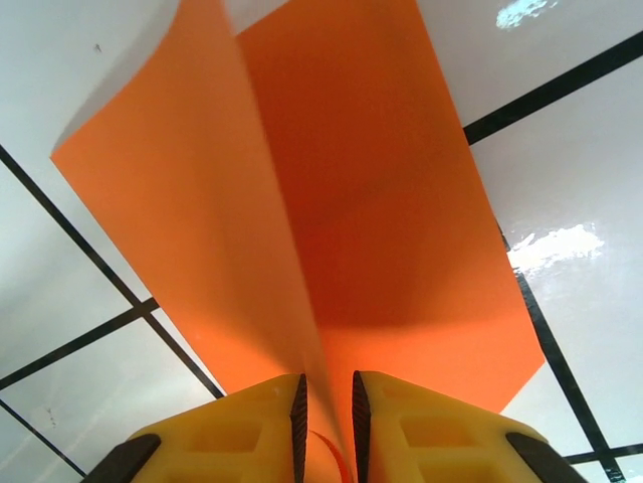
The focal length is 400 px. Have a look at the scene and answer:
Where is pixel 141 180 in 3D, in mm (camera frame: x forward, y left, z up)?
(101, 46, 17)

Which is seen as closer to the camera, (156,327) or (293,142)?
(293,142)

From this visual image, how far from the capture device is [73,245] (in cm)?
11.6

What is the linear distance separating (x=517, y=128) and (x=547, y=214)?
0.066ft

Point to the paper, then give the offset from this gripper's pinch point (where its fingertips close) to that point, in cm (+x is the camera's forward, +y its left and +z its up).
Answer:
(352, 201), offset (-0.2, -0.5, 4.4)

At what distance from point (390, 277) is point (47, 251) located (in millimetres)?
102

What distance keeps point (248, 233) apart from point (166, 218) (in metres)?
0.023

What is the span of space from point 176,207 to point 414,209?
0.060 meters

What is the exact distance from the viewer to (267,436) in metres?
0.063

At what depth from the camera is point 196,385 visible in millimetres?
134

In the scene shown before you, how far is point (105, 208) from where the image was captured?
107mm

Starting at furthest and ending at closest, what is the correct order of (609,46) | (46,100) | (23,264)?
1. (23,264)
2. (46,100)
3. (609,46)

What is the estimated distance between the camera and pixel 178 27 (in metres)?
0.082

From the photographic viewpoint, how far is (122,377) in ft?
0.460

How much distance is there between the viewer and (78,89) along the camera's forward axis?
93mm

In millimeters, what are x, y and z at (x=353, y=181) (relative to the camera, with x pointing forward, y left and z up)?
(89, -7, 14)

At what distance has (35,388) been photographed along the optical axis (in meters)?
0.155

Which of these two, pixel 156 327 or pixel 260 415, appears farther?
pixel 156 327
